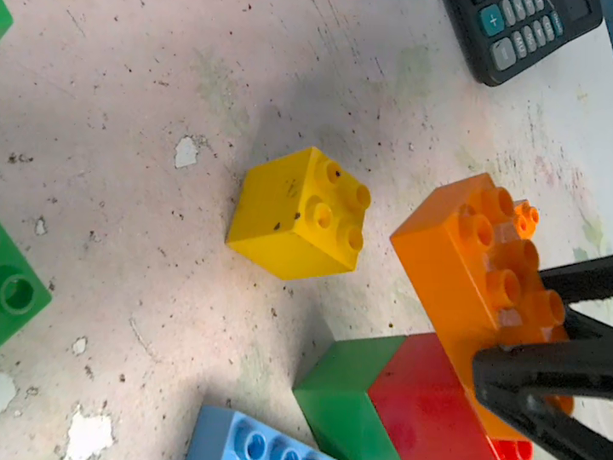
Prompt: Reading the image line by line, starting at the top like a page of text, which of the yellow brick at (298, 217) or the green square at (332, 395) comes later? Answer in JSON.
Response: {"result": "the green square"}

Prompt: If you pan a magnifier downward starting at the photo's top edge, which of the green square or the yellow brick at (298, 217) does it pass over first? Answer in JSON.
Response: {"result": "the yellow brick"}

